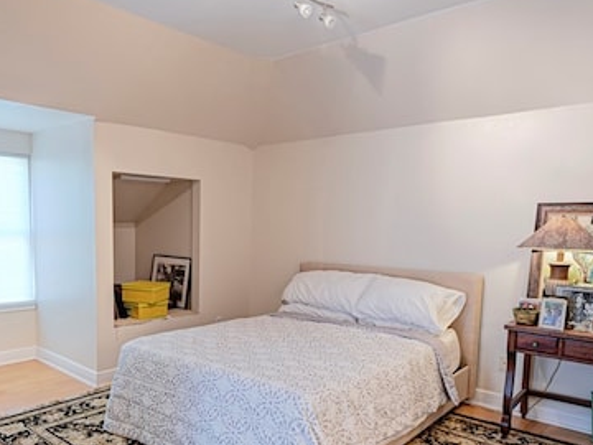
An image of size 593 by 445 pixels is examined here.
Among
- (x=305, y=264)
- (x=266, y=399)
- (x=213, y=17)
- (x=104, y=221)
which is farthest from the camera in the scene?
(x=305, y=264)

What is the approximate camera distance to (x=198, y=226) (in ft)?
15.2

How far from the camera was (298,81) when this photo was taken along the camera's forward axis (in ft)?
13.3

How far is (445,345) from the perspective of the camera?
10.8 ft

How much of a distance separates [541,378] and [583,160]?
4.80 feet

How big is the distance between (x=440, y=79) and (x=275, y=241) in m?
2.12

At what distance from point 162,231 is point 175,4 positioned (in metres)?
2.52

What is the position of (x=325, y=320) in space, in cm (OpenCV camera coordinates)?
(22, 77, 386)

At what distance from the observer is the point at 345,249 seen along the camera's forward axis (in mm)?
4389

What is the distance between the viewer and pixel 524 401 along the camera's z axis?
3.43 metres

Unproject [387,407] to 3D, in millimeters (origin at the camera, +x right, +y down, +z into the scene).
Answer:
(479, 980, 2591)

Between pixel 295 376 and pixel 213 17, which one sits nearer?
pixel 295 376

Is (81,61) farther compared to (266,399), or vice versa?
(81,61)

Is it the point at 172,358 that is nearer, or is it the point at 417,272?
the point at 172,358

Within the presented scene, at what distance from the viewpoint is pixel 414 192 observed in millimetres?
4014

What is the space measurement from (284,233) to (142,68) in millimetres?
1973

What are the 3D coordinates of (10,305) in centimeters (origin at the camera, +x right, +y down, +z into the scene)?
(-261, 76, 439)

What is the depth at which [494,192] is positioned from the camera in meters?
3.66

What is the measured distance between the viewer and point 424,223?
13.0 ft

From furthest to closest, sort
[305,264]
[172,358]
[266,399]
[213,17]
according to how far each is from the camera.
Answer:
[305,264] > [213,17] > [172,358] > [266,399]

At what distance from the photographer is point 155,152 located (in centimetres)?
424

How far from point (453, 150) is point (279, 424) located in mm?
2534

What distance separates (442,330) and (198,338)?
164 cm
